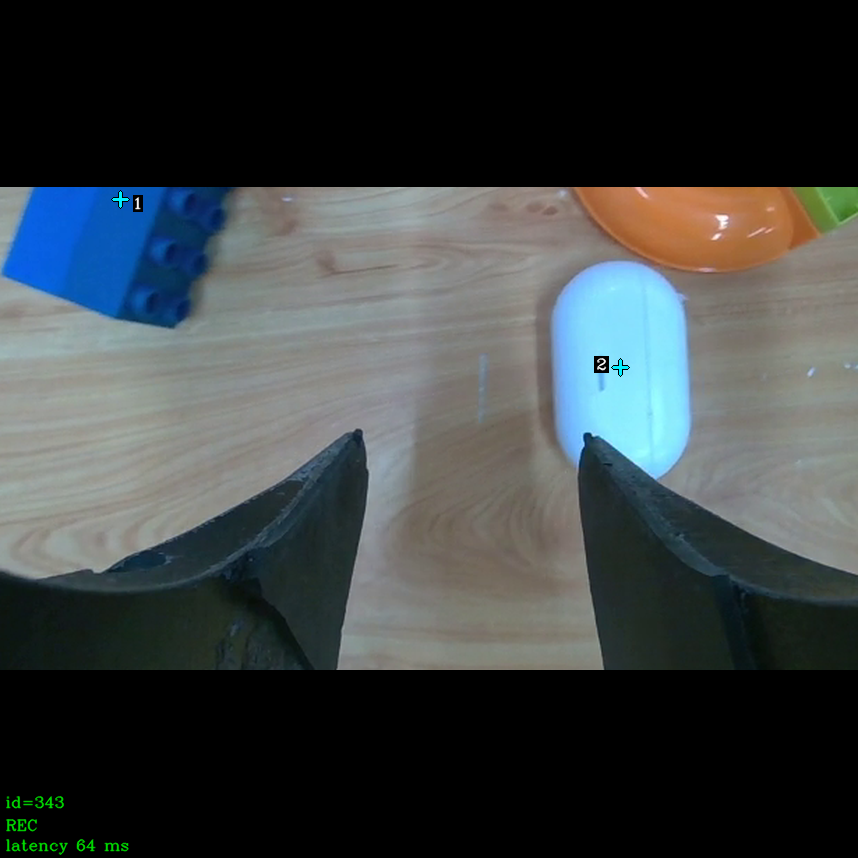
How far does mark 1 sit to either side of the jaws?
10.3 cm to the left
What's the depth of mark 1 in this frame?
17.4 cm
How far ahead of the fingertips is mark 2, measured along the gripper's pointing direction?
3.0 cm
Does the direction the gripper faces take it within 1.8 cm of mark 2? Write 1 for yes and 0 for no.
0
